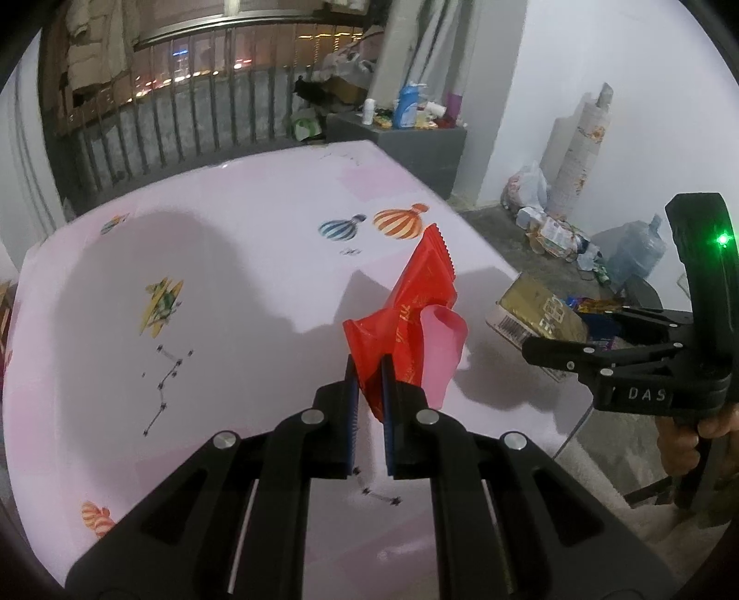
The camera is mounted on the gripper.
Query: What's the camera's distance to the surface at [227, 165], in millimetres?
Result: 407 millimetres
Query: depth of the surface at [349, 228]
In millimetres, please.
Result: 312 millimetres
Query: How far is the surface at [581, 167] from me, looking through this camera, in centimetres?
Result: 111.9 centimetres
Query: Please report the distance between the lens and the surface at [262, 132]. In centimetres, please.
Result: 193.3 centimetres
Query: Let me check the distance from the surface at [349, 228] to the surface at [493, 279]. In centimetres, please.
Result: 16.8 centimetres
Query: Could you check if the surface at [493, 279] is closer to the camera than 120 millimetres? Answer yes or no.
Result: no
